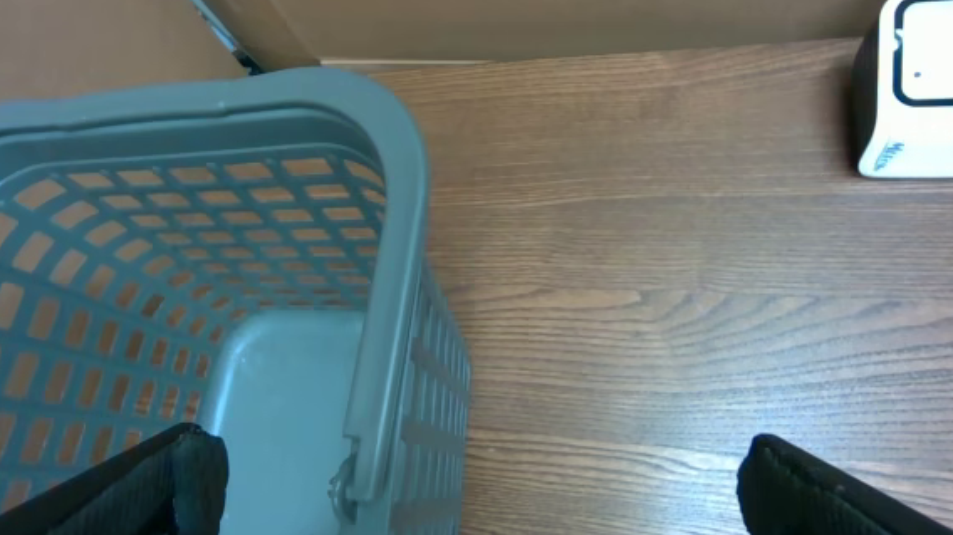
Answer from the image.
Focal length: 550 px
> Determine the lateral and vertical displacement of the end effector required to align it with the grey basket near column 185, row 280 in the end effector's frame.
You'd move 8.9 inches left and 4.9 inches down.
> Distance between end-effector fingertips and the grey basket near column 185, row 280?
15.6 inches away.
